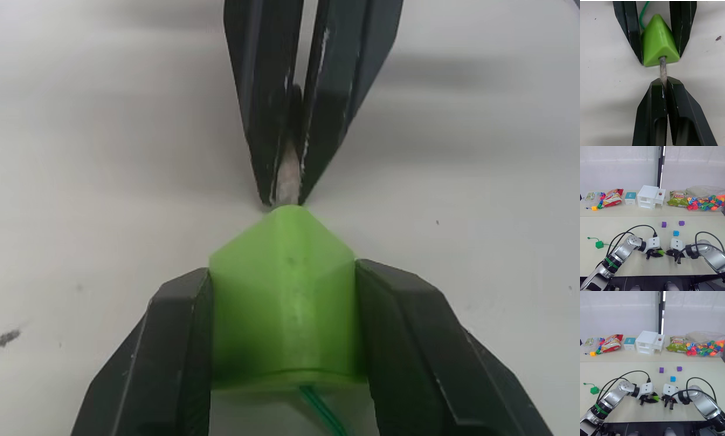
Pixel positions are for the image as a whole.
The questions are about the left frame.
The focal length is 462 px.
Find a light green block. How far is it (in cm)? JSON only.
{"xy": [285, 296], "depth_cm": 7.9}
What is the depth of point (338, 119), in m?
0.094
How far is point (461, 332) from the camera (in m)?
0.067
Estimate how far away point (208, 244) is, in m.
0.108
